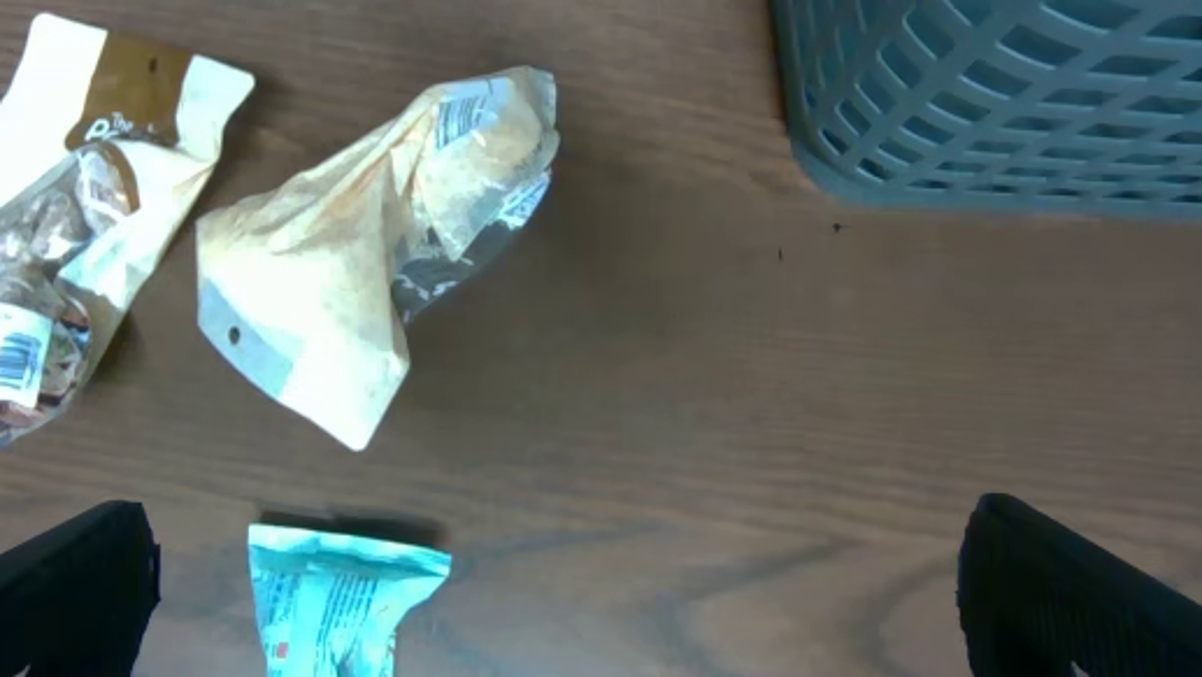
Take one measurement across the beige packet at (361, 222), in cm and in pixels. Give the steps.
Real size: about 17.1 cm
Edge pixels: (248, 380), (463, 81)
Size in the image = sqrt((463 - 248)^2 + (380 - 81)^2) = 368 px
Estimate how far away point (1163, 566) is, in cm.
36.7
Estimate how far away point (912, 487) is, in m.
0.367
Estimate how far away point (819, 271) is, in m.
0.400
